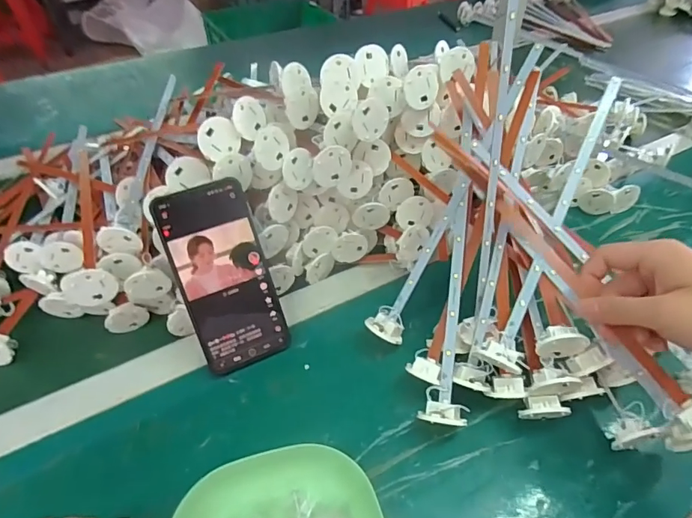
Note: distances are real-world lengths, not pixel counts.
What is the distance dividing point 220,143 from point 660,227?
521mm

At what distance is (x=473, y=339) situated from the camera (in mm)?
391

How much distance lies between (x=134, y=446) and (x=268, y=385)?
0.380 feet

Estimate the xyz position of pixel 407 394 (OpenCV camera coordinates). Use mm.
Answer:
(55, 121, 407)

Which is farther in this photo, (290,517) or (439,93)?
(439,93)

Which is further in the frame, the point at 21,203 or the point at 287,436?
the point at 21,203

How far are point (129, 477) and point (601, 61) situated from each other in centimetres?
105.8

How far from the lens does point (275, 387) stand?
0.405 metres

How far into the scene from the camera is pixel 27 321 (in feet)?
1.451

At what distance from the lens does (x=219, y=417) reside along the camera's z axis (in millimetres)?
385

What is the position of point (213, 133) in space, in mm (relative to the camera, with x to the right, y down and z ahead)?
(-116, -110, 399)

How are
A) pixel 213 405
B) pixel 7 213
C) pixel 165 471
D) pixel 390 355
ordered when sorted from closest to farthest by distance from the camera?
pixel 165 471 → pixel 213 405 → pixel 390 355 → pixel 7 213

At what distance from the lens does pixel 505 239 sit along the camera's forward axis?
0.399 metres

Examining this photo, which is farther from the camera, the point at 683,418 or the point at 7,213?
the point at 7,213

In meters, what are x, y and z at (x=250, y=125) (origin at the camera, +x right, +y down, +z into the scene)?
(-0.088, -0.123, 0.417)

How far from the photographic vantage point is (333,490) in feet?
1.092

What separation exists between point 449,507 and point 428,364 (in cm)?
10.8

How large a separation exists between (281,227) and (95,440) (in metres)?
0.240

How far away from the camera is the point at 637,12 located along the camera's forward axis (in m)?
1.078

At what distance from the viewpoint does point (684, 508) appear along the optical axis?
0.344m

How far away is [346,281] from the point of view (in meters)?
0.506

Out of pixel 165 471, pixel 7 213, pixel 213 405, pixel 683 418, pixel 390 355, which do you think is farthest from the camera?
pixel 7 213

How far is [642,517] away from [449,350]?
0.181 metres
